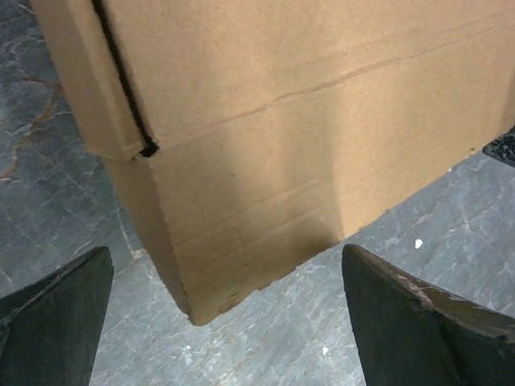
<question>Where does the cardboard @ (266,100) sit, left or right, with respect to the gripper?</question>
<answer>right</answer>
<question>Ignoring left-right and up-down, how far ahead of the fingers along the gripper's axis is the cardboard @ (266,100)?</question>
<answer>approximately 0.01 meters</answer>
